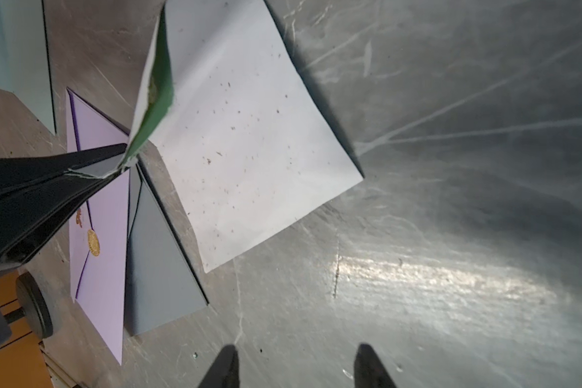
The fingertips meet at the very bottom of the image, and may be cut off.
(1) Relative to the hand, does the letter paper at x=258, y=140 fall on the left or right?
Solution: left
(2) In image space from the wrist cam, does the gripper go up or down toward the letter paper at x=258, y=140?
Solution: up
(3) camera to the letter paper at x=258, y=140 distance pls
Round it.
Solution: 17 centimeters
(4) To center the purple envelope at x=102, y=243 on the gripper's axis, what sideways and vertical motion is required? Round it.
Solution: left: 17 centimeters / down: 10 centimeters
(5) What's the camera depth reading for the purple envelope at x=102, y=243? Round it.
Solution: 30 centimeters
